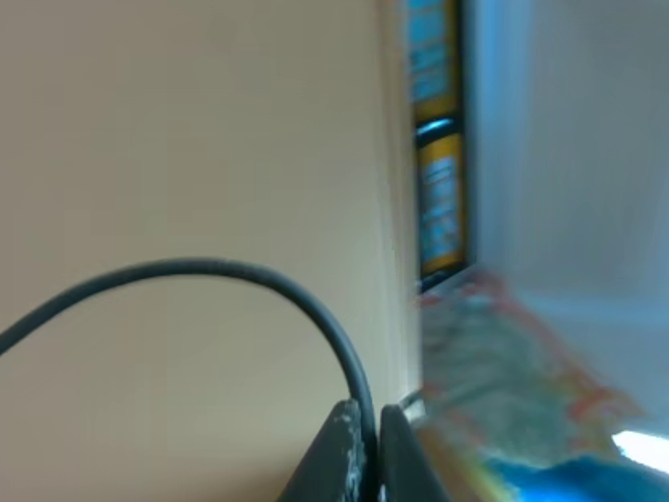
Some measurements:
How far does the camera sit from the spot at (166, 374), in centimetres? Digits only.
61.3
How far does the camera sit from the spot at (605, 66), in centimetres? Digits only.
146.4
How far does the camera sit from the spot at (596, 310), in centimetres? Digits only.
203.8
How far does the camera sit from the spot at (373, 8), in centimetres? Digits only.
48.8
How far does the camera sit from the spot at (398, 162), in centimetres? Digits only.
59.9
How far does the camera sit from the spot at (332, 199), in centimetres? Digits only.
58.3
